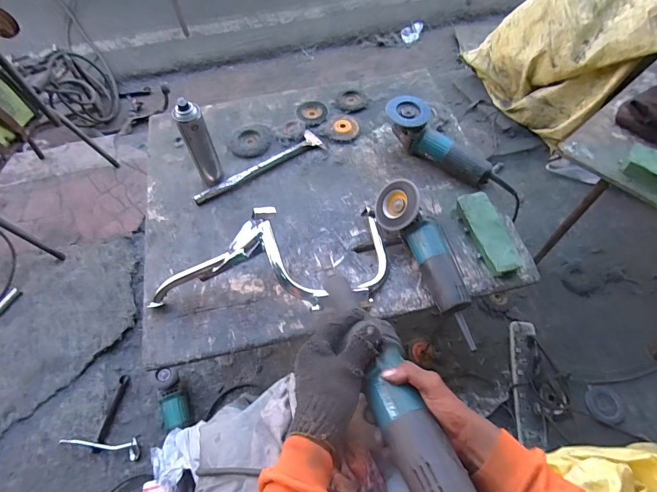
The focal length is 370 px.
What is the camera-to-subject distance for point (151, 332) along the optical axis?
667 millimetres

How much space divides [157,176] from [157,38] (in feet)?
4.551

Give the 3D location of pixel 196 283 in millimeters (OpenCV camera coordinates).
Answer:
(-255, 73, 708)

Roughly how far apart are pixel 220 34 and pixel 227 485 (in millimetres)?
1974

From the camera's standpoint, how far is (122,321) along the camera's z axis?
1070 millimetres

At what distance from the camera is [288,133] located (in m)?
0.891

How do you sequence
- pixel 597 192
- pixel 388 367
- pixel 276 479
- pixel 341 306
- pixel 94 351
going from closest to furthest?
pixel 276 479, pixel 388 367, pixel 341 306, pixel 597 192, pixel 94 351

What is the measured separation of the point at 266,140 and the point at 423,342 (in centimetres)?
69.5

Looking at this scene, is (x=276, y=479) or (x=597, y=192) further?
(x=597, y=192)

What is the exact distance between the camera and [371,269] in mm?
741

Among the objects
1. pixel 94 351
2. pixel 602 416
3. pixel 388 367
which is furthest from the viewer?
pixel 94 351

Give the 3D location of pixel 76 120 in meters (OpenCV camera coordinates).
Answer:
(-1.034, -0.518, 1.505)

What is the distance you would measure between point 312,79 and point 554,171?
1102 mm

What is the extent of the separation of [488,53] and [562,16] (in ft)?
0.851

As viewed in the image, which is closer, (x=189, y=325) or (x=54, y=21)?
(x=189, y=325)

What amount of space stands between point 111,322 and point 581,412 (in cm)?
129.8

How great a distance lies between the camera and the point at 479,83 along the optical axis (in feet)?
4.659

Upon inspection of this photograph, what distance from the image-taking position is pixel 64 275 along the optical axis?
1113 mm

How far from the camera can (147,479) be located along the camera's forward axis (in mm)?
907

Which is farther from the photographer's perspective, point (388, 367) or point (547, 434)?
point (547, 434)

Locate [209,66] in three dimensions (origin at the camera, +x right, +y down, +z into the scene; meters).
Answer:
(-0.575, -0.863, 1.762)

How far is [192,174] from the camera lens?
33.04 inches

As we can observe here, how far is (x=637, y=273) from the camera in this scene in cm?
111.9
